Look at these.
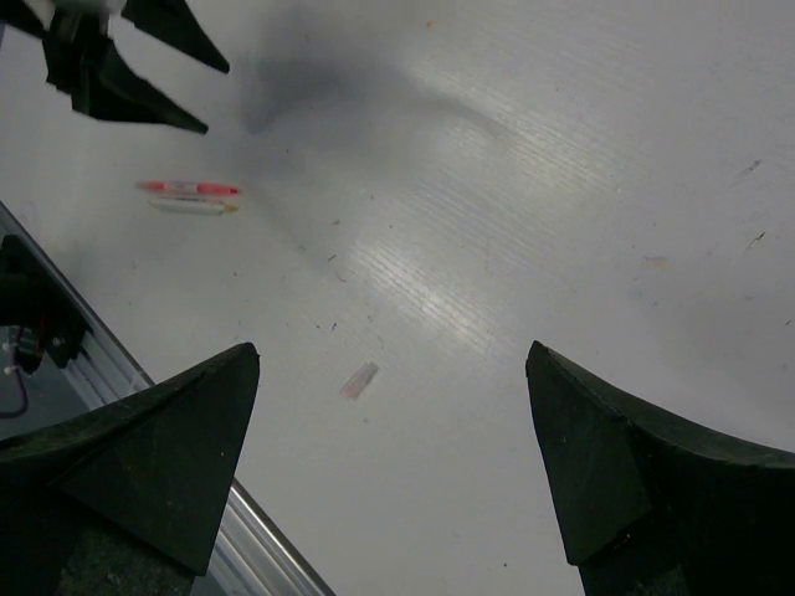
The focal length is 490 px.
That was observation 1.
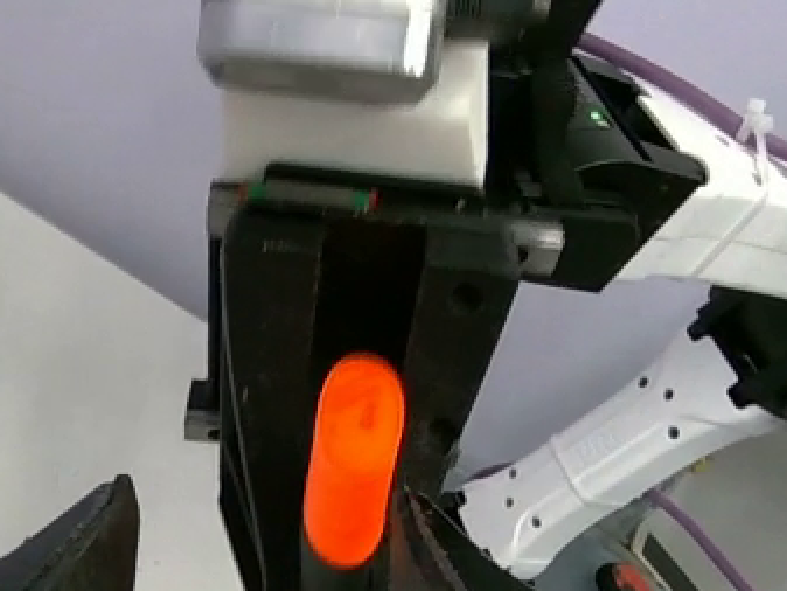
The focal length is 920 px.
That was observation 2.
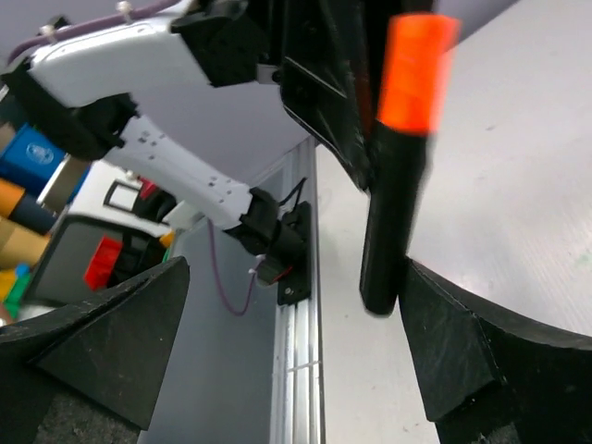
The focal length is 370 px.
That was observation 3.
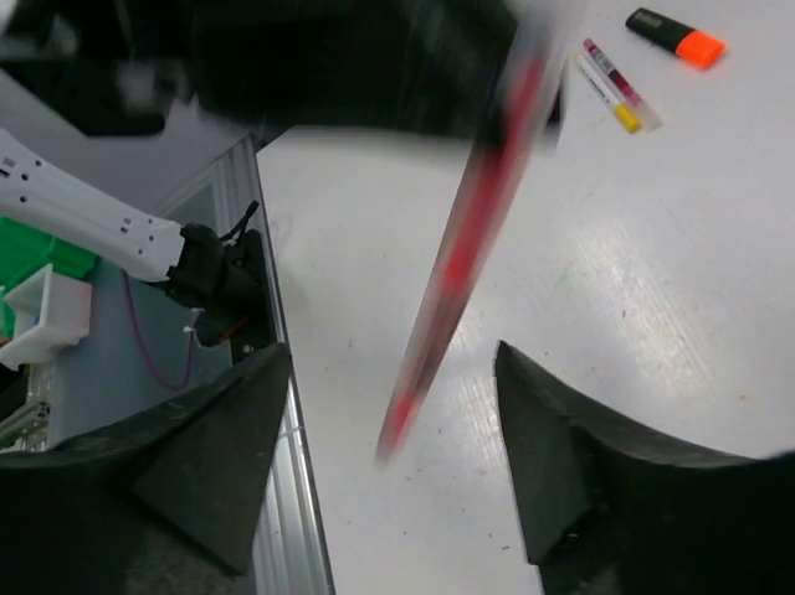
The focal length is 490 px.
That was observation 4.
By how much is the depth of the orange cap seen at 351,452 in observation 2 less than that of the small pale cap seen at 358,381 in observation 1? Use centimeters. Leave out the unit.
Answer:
20.4
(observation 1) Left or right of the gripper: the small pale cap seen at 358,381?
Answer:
left
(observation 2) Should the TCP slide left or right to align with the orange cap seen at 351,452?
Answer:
right
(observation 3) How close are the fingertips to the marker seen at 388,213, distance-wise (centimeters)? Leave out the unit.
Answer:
4.8
